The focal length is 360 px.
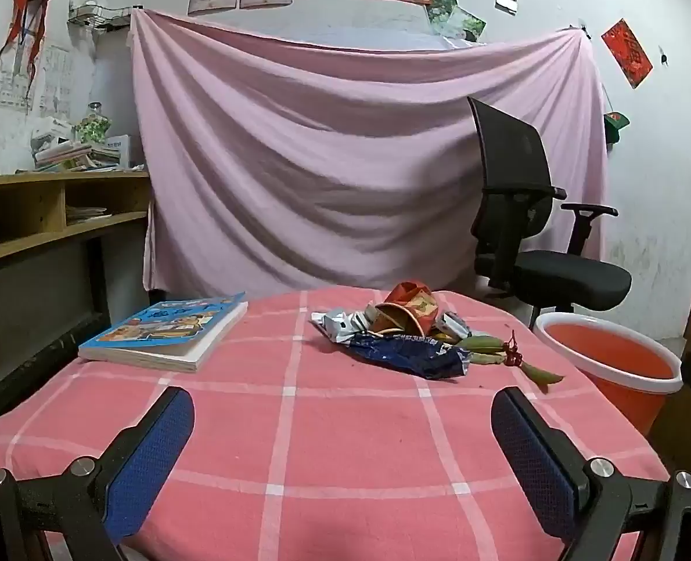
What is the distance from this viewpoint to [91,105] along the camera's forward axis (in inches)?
34.70

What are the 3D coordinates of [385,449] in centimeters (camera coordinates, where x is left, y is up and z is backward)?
(-2.6, -10.9, -21.2)

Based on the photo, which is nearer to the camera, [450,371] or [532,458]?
[532,458]

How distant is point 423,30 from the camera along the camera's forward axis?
1091mm

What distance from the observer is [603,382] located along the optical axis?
0.338 metres

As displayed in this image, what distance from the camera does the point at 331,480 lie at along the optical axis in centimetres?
18.5

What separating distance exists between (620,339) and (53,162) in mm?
1508

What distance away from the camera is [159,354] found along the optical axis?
0.296m

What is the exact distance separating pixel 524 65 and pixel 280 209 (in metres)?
1.130

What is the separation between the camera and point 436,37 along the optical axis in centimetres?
110.0

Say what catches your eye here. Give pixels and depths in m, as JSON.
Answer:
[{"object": "crushed red paper cup", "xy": [410, 313], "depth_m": 0.347}, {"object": "crumpled dark blue wrapper", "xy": [410, 357], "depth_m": 0.313}, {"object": "silver wrapper", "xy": [337, 325], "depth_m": 0.344}, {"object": "pink sheet", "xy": [337, 159], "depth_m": 1.135}]

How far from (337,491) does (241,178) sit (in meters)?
1.084

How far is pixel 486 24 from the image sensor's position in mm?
1088

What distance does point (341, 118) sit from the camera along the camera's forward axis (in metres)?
1.123

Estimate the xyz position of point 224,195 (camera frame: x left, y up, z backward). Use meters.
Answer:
(0.399, 0.282, -1.111)

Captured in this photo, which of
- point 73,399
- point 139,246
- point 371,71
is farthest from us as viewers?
point 139,246

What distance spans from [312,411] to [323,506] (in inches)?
3.55

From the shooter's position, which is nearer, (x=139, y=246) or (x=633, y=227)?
(x=139, y=246)
